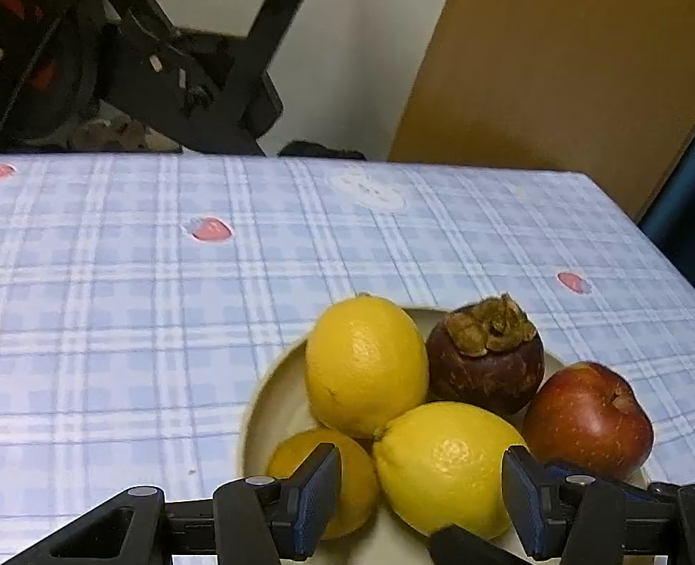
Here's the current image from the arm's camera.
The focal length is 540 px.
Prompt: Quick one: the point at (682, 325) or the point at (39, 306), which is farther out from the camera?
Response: point at (682, 325)

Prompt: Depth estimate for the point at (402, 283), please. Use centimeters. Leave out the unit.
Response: 33.7

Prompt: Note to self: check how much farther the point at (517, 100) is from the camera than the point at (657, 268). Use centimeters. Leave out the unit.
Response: 8.7

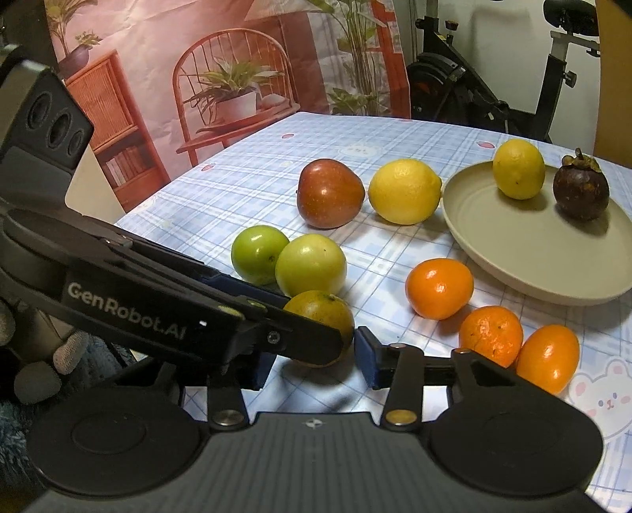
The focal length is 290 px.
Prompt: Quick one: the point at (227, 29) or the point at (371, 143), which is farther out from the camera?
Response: point at (227, 29)

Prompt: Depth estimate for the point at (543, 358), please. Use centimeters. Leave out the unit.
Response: 10.8

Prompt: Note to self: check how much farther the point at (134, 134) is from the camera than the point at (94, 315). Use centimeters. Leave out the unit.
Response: 70.3

